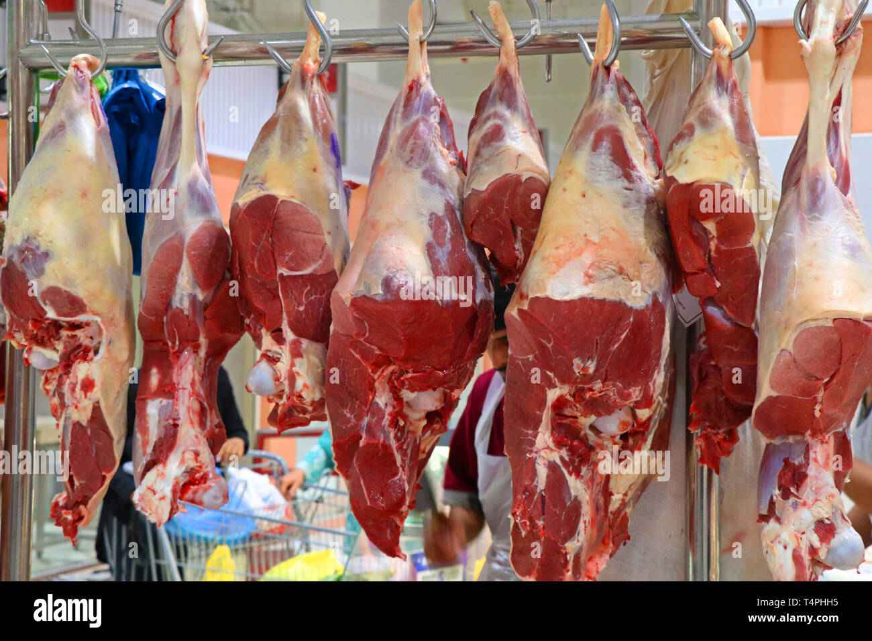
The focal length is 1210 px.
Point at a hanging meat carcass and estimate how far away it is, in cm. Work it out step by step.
Position in the image: (592, 342)
Opposite edges: (566, 578), (605, 11)
Size in pixels = sqrt((605 - 566)^2 + (578 - 11)^2) = 568 px
Real size: about 95.2 cm
Depth = focal length * real size / size in pixels = 1210 * 95.2 / 568 = 202.8 cm
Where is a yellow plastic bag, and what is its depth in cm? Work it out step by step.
Position in the image: (307, 568)
Opposite edges: (263, 574), (341, 563)
Size in pixels = sqrt((341 - 263)^2 + (574 - 563)^2) = 79 px
Real size: about 22.3 cm
Depth = focal length * real size / size in pixels = 1210 * 22.3 / 79 = 341.6 cm
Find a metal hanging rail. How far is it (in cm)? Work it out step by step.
Position in the image: (377, 43)
Opposite edges: (11, 58), (696, 27)
Size in pixels = sqrt((696 - 11)^2 + (58 - 27)^2) = 686 px
Real size: about 124.2 cm
Depth = focal length * real size / size in pixels = 1210 * 124.2 / 686 = 219.1 cm
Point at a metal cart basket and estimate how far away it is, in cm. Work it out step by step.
Position in the image: (259, 536)
Opposite edges: (149, 551), (357, 532)
Size in pixels = sqrt((357 - 149)^2 + (551 - 532)^2) = 209 px
Real size: about 65.2 cm
Depth = focal length * real size / size in pixels = 1210 * 65.2 / 209 = 377.5 cm
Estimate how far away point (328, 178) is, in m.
2.133
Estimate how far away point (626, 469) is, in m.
2.059
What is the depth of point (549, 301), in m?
1.982
